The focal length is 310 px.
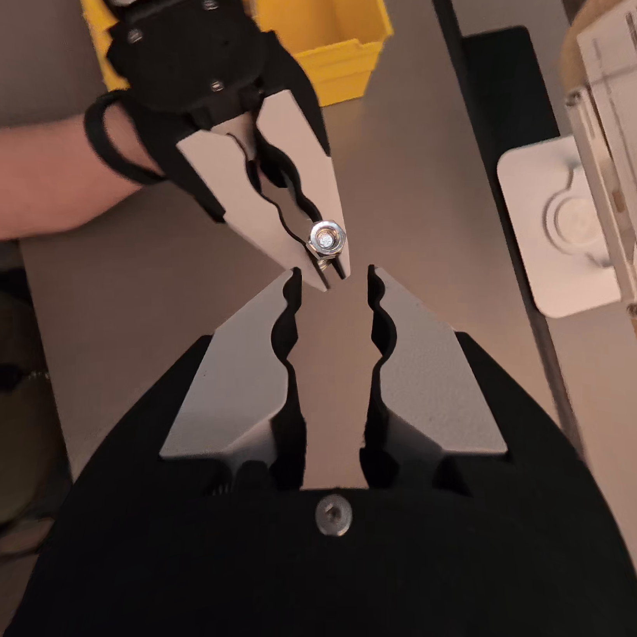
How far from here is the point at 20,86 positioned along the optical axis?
0.378m

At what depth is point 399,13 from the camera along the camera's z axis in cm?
38.1

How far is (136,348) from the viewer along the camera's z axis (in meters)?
0.384

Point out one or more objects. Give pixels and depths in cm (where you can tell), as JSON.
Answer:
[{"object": "nut", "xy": [327, 239], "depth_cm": 14.3}, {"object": "small bolt", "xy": [251, 0]}, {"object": "bin", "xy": [328, 58], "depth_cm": 29.5}]

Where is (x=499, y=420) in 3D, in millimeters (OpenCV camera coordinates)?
(40, 22, 68)

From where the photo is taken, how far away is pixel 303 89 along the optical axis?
15.7 centimetres

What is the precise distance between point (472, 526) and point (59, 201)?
0.398 m

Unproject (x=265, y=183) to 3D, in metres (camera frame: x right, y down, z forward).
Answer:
(-0.064, -0.172, 0.387)

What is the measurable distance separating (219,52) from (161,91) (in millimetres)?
35

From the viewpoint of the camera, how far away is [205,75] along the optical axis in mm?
149

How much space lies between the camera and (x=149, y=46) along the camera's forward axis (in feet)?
0.480

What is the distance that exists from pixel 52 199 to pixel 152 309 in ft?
0.458

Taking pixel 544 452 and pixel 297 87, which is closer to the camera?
pixel 544 452

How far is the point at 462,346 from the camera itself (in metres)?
0.087

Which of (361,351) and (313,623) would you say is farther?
(361,351)

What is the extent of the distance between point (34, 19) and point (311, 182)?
497 mm

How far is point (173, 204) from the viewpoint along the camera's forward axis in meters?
0.381
